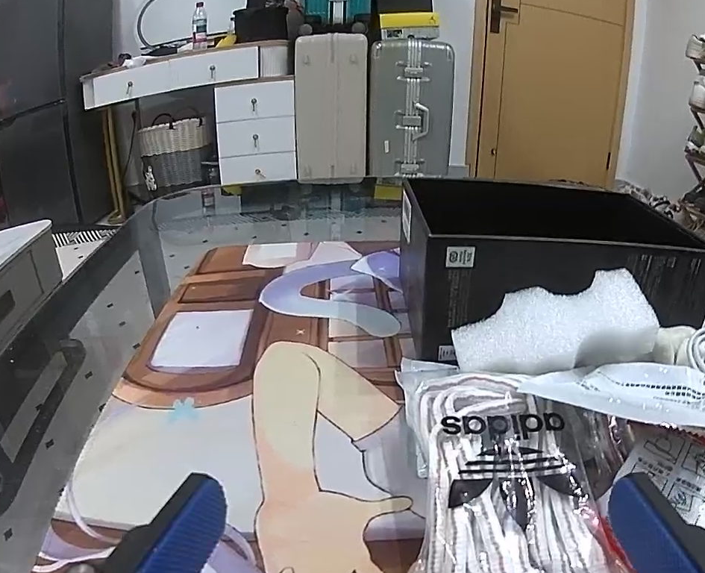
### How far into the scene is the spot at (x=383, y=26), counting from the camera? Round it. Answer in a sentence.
Along the camera's viewing axis, the spot at (x=383, y=26) is 174 cm out.

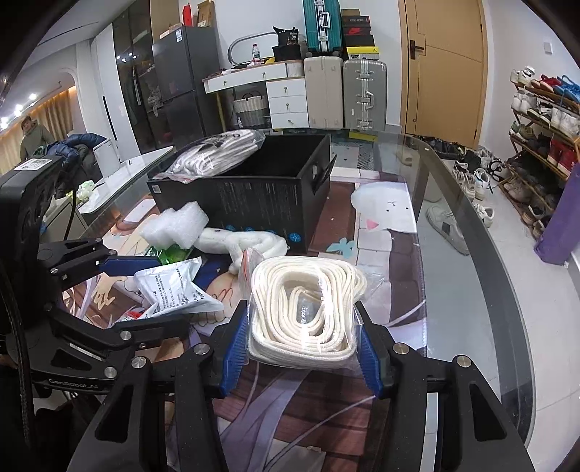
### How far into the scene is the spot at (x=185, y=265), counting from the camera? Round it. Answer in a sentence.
Along the camera's viewing axis, the spot at (x=185, y=265) is 17 cm out.

